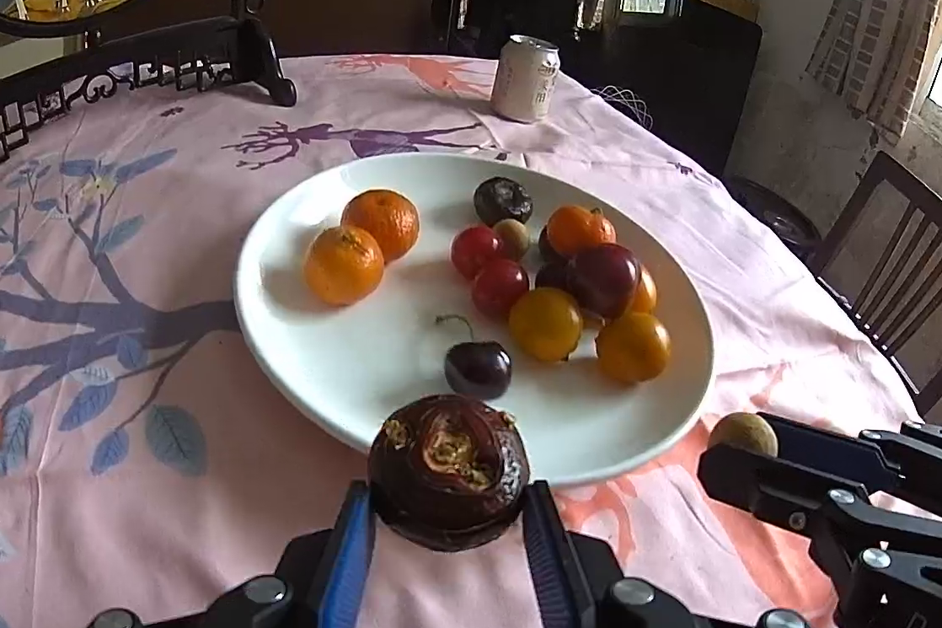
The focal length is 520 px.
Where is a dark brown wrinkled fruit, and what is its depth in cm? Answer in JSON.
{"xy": [448, 471], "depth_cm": 11.5}
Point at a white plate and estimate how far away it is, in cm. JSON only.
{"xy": [350, 364], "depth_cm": 23.8}
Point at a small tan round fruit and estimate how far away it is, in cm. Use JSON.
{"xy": [514, 235], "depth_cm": 30.0}
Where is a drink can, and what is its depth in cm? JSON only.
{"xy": [528, 64], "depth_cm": 46.6}
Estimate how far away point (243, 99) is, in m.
0.468
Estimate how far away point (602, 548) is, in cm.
9.3
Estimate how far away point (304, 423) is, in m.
0.219
